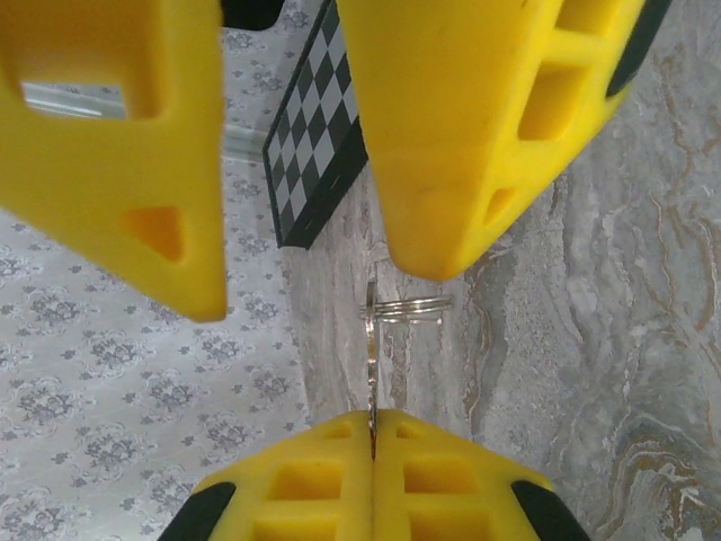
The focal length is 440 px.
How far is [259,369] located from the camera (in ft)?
2.033

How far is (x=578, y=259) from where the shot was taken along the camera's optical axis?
0.860 feet

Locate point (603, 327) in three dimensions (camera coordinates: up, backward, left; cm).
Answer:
(-3.2, -24.7, -13.4)

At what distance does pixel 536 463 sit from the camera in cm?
28.0

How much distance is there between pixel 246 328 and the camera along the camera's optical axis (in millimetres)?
641

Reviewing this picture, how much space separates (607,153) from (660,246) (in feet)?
0.201

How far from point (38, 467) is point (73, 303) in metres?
0.191

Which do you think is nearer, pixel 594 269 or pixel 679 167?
pixel 679 167

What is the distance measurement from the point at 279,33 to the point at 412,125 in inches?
26.69

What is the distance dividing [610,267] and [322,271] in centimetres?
37.3

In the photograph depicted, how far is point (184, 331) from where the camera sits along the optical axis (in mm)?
598

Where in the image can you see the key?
(371, 361)

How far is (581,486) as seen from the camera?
25.3cm

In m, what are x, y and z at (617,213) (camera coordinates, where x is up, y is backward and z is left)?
(0.032, -0.242, -0.139)

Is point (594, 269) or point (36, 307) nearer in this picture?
point (594, 269)

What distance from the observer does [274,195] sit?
0.615m

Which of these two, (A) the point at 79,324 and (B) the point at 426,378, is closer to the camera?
(B) the point at 426,378

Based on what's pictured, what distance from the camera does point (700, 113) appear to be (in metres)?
0.211
